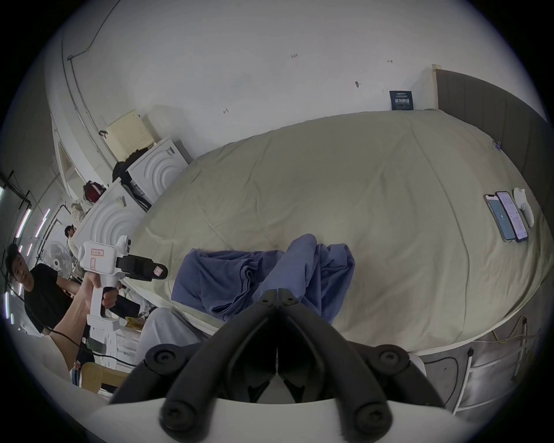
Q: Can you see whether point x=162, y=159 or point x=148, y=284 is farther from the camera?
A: point x=162, y=159
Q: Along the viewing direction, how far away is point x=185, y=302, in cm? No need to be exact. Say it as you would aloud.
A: twenty-seven centimetres
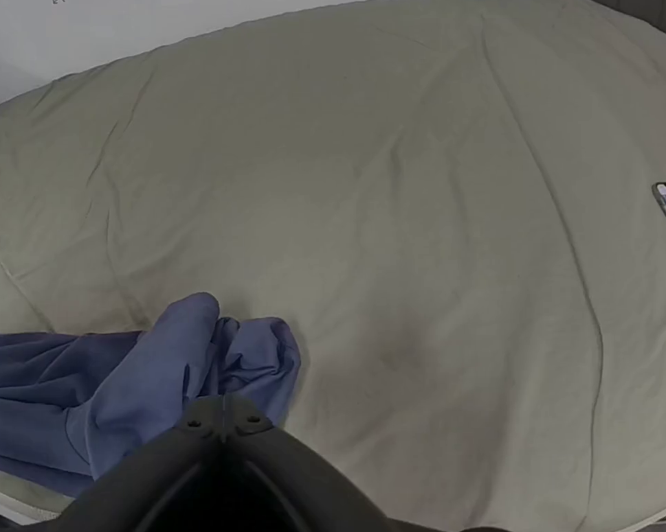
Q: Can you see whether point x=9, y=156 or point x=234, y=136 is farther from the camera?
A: point x=9, y=156
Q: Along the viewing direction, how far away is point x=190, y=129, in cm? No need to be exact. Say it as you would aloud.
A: fifty-four centimetres
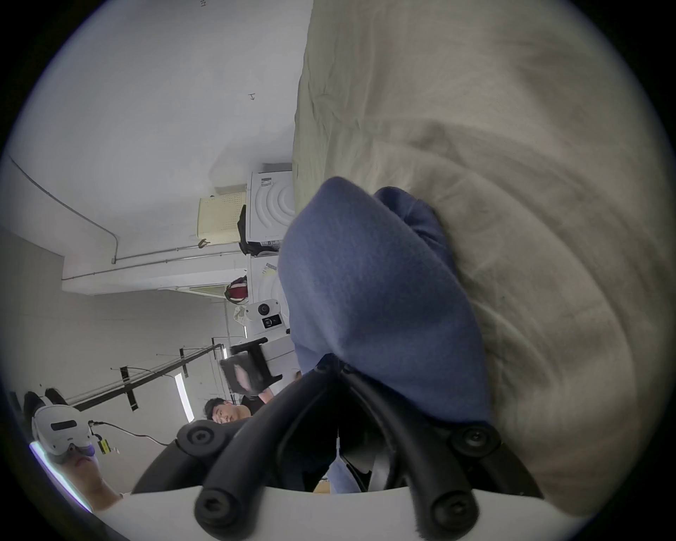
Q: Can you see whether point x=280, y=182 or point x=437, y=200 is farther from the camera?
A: point x=280, y=182
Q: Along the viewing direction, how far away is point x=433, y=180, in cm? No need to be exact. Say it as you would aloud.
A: seven centimetres
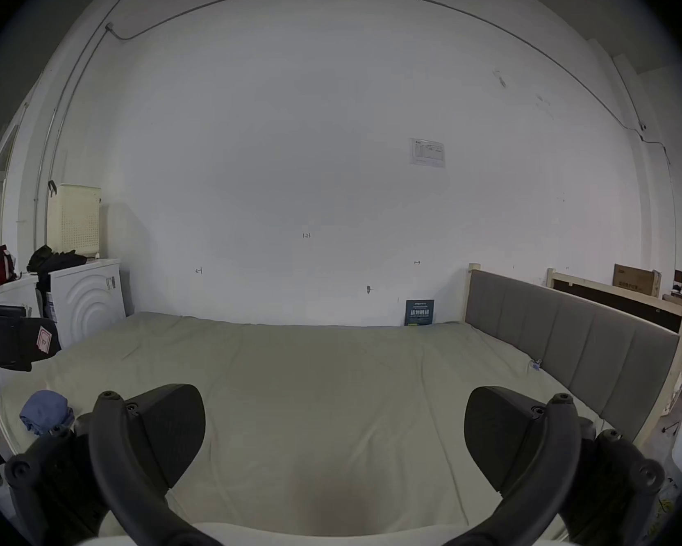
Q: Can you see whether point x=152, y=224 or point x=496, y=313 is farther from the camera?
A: point x=152, y=224
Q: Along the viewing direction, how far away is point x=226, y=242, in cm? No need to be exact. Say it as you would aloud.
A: one hundred eighteen centimetres
